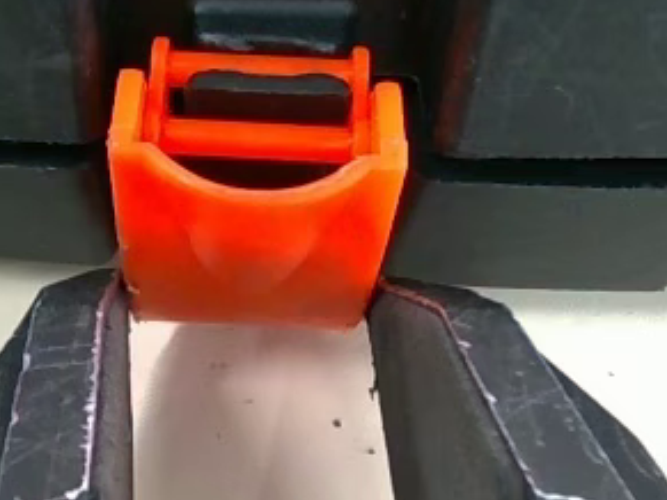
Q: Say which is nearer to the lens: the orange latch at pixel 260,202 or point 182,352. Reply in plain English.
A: Of the orange latch at pixel 260,202 and point 182,352, nearest the camera position is the orange latch at pixel 260,202.
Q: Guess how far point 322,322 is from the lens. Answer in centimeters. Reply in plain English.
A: Point 322,322 appears at a camera distance of 10.7 centimeters.
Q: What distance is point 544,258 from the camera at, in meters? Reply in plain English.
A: The camera is separated from point 544,258 by 0.116 meters.
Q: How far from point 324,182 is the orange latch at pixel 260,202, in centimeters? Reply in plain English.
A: The vector from the orange latch at pixel 260,202 to point 324,182 has a length of 0.6 centimeters.
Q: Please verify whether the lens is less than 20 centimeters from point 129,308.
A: yep
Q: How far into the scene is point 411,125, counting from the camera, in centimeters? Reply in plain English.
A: Point 411,125 lies at roughly 9.6 centimeters from the camera.
